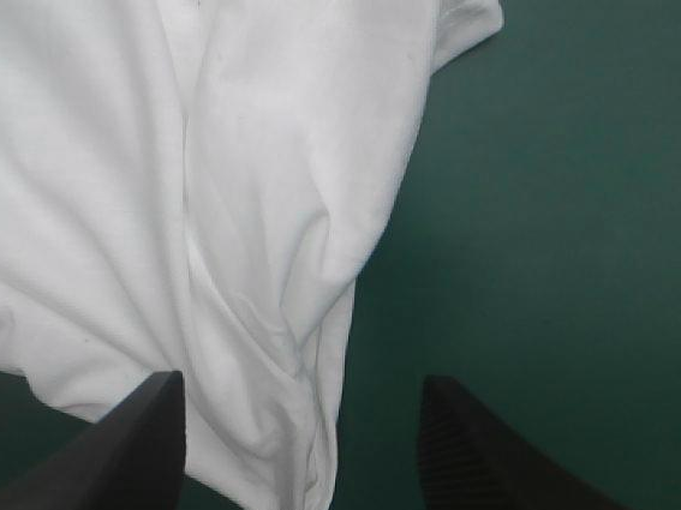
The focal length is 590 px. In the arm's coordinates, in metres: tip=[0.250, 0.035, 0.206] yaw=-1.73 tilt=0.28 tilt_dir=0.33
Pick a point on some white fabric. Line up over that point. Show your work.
White fabric: pixel (156, 180)
Where the gripper would land: (338, 306)
Offset right in the image ≈ -0.071 m
Offset up in the image ≈ 0.049 m
Image right, in the arm's axes = (cos(yaw), sin(yaw)) = (cos(-1.73), sin(-1.73)) = (-0.159, -0.987)
Image up, in the arm's axes = (-sin(yaw), cos(yaw)) = (0.987, -0.159)
Move = offset right × image right + offset up × image up = -0.071 × (-0.159, -0.987) + 0.049 × (0.987, -0.159) = (0.060, 0.062) m
New position = tip + move = (0.250, 0.035) + (0.060, 0.062) = (0.310, 0.097) m
Length of the move = √(0.060² + 0.062²) = 0.086 m
Already lined up (within 0.02 m)? 0.086 ≥ 0.02, so no
